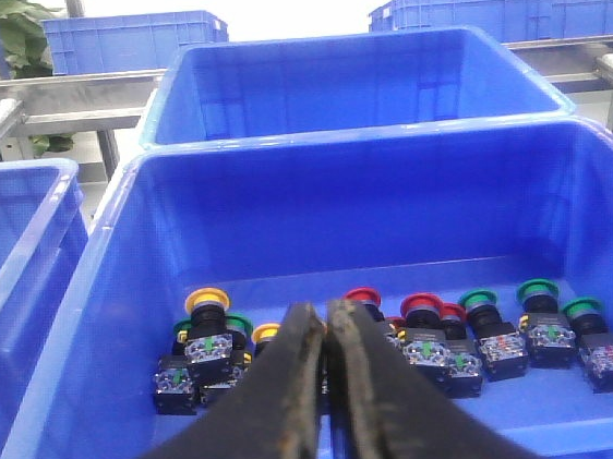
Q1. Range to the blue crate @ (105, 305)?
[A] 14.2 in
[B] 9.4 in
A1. A

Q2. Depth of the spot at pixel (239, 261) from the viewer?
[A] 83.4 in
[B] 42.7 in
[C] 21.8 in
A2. C

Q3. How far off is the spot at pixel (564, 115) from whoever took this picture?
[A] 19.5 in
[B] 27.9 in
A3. A

